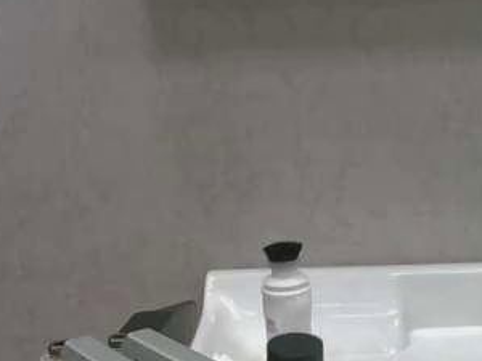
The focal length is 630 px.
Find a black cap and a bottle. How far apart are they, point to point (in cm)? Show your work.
Black cap: at (280, 251), depth ≈ 49.6 cm
Bottle: at (286, 286), depth ≈ 48.9 cm
Difference in the image plane ≈ 2.7 cm
Depth difference = 49.6 − 48.9 = 0.7 cm
Total distance = √(difference in the image plane² + depth difference²) = √(2.7² + 0.7²) = 2.8 cm
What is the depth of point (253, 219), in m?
0.707
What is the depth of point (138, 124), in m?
0.688
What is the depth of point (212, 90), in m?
0.687
